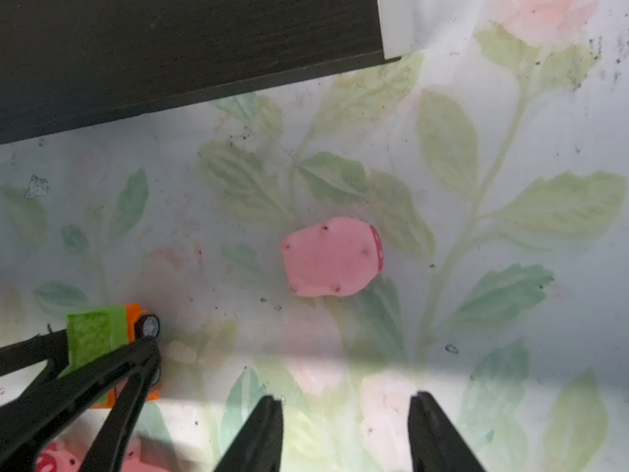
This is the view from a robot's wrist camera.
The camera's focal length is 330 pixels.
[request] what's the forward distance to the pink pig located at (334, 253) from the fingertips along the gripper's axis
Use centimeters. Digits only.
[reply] 5.1
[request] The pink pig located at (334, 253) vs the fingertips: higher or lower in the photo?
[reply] higher
